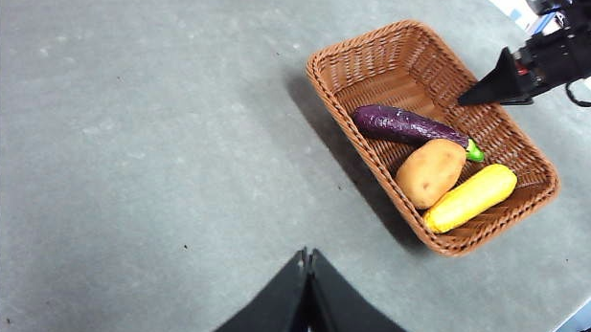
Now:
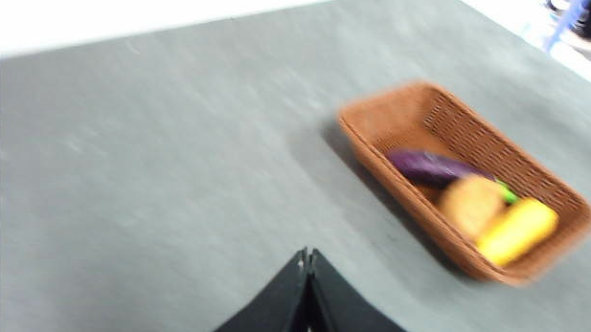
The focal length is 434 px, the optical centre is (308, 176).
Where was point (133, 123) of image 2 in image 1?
[106, 36]
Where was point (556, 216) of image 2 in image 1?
[515, 183]
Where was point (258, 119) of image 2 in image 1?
[237, 51]
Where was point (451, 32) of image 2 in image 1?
out of view
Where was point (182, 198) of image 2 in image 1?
[150, 116]
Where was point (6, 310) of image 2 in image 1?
out of view
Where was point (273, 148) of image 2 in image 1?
[249, 82]
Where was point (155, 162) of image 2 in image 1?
[126, 77]
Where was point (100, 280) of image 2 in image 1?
[57, 183]
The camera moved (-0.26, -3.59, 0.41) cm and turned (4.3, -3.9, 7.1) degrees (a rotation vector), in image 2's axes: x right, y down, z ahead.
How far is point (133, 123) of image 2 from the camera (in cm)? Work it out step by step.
In image 1: (106, 36)
Lens distortion: small
Corrected for the turn = (106, 36) rotated by (-4.3, 3.9, -7.1) degrees = (131, 97)
Parallax in y = 97 - 123 = -26 px
Pixels from centre = 97 - 176 = -79 px
Depth = (focal length × move down - pixels from centre × move ahead) / parallax = (434 × (-3.59) - (-79) × 0.41) / (-26) = (-1558.06 - (-32.39)) / (-26) = -1525.67 / (-26) = 58.7 cm
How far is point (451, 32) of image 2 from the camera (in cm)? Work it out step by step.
In image 1: out of view, so can't triangulate
Estimated depth ≈ 90.9 cm
